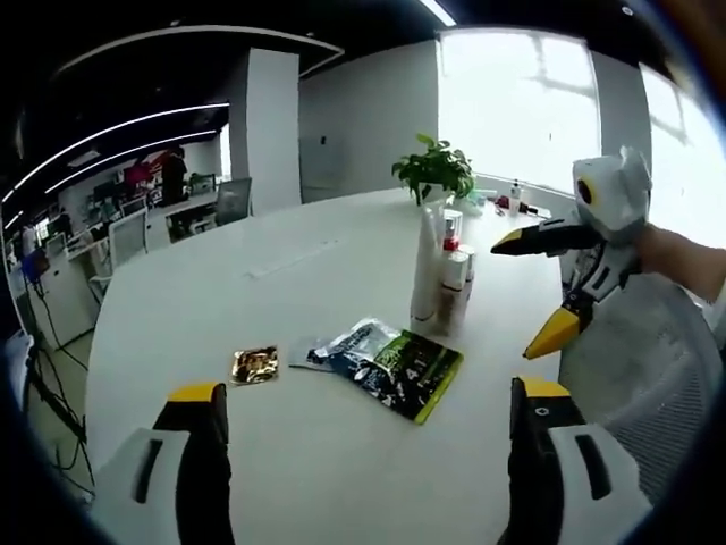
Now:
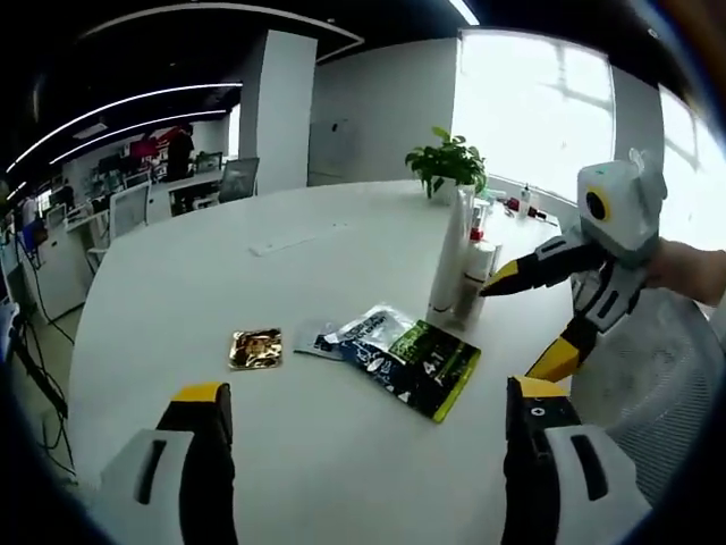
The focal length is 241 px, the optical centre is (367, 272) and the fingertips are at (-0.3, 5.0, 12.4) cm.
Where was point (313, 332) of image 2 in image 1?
[305, 347]
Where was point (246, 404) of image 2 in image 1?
[246, 417]
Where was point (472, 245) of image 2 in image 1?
[446, 256]
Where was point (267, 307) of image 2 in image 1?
[263, 326]
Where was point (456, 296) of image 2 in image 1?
[436, 305]
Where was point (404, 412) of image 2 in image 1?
[389, 417]
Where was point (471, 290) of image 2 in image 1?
[448, 298]
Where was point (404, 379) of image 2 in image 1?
[388, 386]
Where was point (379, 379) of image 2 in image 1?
[365, 387]
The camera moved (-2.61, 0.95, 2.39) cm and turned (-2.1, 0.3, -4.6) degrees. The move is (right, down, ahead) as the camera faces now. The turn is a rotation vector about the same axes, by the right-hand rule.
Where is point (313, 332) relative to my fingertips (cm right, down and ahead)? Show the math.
Match in image 1: (305, 347)
Lens distortion: too large to triangulate
Depth: about 29.0 cm
Right of the camera: about -6.8 cm
Down from the camera: about 7.5 cm
Offset = (right, down, depth) - fingertips = (-6.8, 7.5, 29.0) - (-0.3, 5.0, 12.4) = (-6.5, 2.5, 16.6) cm
Between the fingers? no
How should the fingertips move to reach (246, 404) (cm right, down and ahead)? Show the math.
Match in image 1: (246, 417)
Lens distortion: too large to triangulate
Depth: about 18.8 cm
Right of the camera: about -11.9 cm
Down from the camera: about 13.0 cm
Offset = (right, down, depth) - fingertips = (-11.9, 13.0, 18.8) - (-0.3, 5.0, 12.4) = (-11.6, 8.0, 6.4) cm
Between the fingers? no
